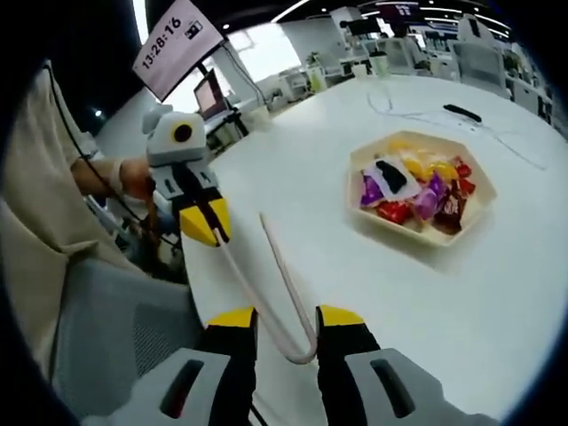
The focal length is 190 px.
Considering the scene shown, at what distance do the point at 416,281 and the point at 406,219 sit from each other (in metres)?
0.070

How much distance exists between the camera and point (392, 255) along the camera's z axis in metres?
0.173

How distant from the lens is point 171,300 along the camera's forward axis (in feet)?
0.769

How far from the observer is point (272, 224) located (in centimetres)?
28.3

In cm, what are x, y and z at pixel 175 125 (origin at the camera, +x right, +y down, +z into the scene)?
(-12.6, -10.6, 16.4)

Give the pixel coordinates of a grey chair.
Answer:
(114, 327)

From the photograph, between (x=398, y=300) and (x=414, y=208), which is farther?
(x=414, y=208)

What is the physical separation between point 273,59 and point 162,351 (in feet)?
18.813

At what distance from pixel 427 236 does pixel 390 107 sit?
1.385 feet

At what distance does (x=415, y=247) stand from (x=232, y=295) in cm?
22.9

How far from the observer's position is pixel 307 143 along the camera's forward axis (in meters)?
0.417

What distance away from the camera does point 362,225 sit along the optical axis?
21.3cm

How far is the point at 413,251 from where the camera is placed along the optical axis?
0.537ft

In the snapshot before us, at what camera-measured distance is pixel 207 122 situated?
89.3 centimetres

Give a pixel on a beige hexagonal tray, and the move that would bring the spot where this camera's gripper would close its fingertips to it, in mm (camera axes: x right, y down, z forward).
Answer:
(416, 235), offset (113, -40, 21)

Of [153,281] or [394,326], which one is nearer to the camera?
[394,326]

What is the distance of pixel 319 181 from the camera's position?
305 mm

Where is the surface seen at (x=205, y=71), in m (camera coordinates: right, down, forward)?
(-0.408, -0.741, 0.651)

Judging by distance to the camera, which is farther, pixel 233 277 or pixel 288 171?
pixel 288 171
